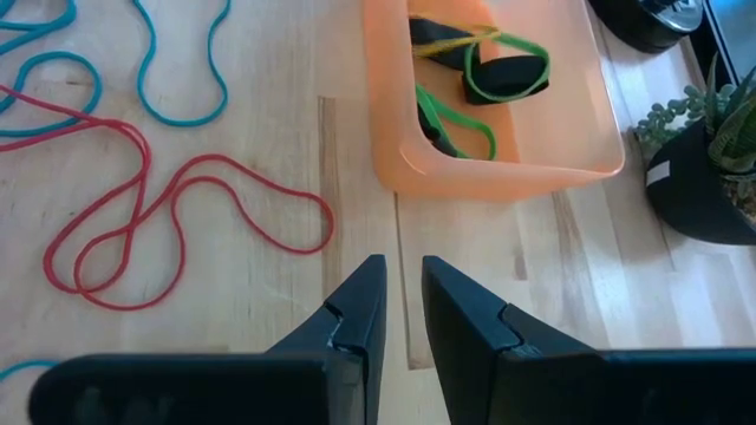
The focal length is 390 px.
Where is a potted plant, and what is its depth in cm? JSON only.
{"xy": [702, 170], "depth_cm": 25.6}
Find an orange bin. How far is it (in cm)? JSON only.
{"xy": [555, 128], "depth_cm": 24.5}
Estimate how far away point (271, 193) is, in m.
0.20
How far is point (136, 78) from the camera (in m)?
0.19
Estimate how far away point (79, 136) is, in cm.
17.5
